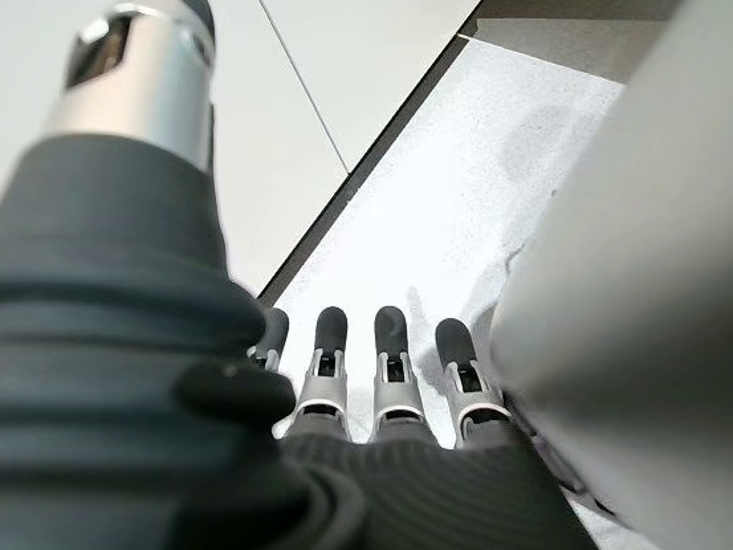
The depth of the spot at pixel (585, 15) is 74.5 cm.
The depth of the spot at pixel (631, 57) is 71.5 cm.
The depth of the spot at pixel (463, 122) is 71.8 cm.
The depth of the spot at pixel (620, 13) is 73.8 cm.
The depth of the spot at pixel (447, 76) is 74.3 cm.
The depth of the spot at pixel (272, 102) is 45.3 cm.
